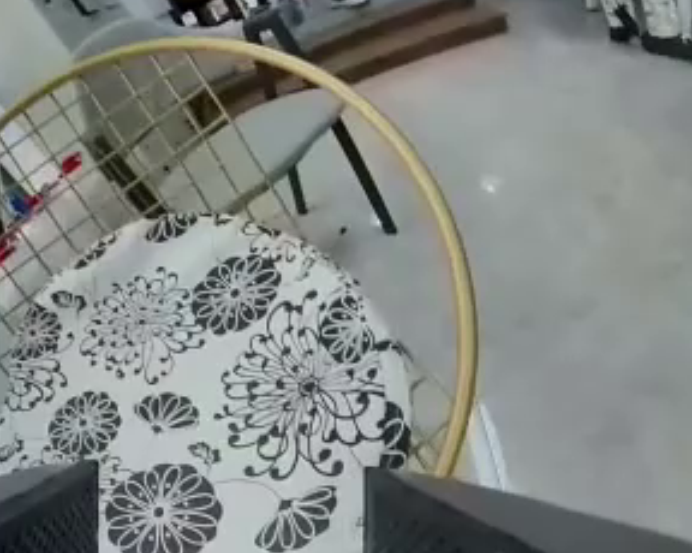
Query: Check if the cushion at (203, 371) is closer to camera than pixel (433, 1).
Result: yes
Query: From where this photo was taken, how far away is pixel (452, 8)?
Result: roughly 1.959 m
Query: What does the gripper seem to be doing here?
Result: Reaching over a round, flower-patterned cushion
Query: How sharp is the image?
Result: Rather soft and slightly blurry
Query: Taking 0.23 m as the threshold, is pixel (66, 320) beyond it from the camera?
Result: yes
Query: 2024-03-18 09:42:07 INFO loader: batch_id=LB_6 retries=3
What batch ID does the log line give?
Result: The batch ID in the log line is LB_6.
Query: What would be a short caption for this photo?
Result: Gripper above a floral-patterned round seat
